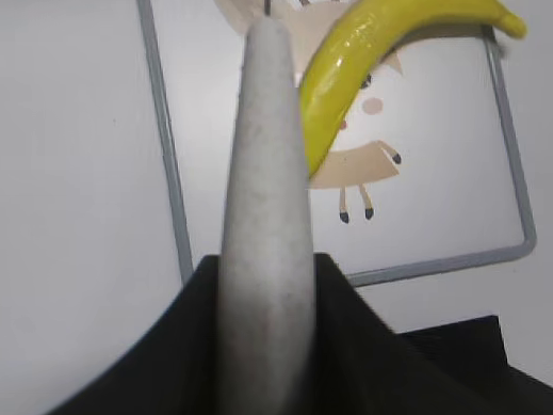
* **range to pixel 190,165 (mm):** 323
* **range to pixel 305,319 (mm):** 90
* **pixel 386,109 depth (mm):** 331
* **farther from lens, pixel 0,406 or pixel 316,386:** pixel 0,406
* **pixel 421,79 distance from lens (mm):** 334
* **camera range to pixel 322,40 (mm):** 332
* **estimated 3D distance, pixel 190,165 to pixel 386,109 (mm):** 129
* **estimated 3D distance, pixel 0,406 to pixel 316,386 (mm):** 298
